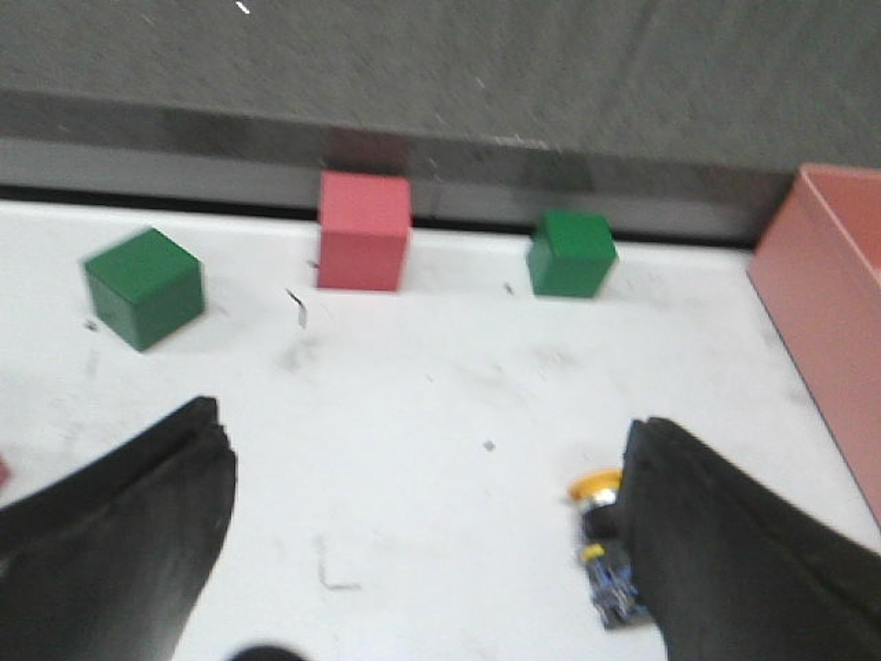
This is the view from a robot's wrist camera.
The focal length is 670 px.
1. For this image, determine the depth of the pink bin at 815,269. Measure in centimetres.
I'd estimate 47.5 centimetres.
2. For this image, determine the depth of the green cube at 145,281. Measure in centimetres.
I'd estimate 38.5 centimetres.
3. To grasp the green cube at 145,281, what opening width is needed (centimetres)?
Somewhere near 7.1 centimetres.
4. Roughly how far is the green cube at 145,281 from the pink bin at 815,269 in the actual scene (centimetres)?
Around 43.8 centimetres, point to point.
